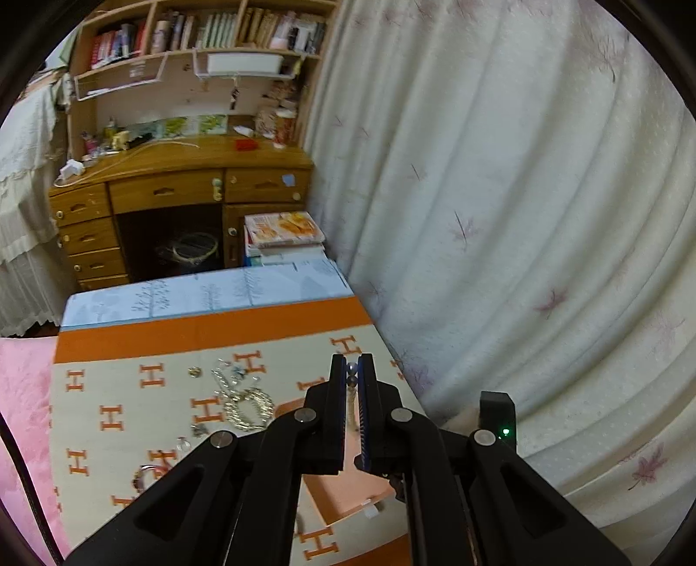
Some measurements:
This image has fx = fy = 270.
Find the wooden desk. Give the pixel, then the depth in cm. If it isn't there, say "skip".
=> column 173, row 196, 81 cm
The curtain located at column 522, row 217 and pixel column 458, row 345: which of them is farther from the lens? If it isn't there, say "skip".
=> Between pixel column 458, row 345 and the curtain located at column 522, row 217, the one that lies farther from the camera is pixel column 458, row 345.
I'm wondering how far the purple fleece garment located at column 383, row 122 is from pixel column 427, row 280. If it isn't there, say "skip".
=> skip
Length of the straight line joining pixel column 379, row 439 and the tray located at column 348, row 492? If it isn't there, say "skip".
=> A straight line from pixel column 379, row 439 to the tray located at column 348, row 492 would be 32 cm long.
